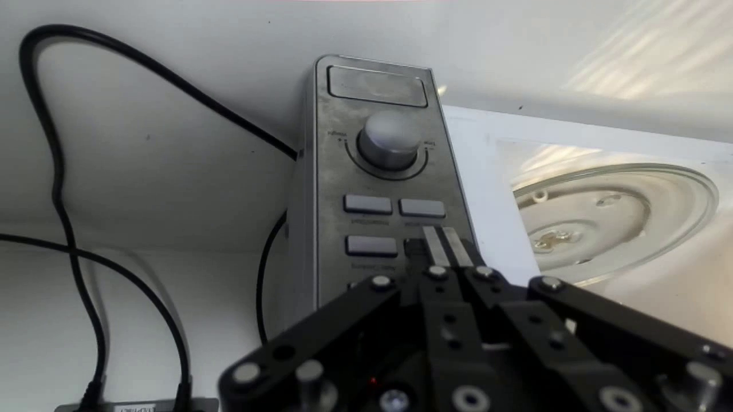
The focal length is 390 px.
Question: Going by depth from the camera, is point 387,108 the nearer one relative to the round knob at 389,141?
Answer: no

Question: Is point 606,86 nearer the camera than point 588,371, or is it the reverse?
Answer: Point 588,371, I think.

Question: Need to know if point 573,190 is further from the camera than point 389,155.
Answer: yes

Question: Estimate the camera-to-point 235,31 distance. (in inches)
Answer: The camera is 9.4in from point 235,31.

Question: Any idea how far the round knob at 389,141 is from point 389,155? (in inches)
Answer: The distance is about 0.3in.

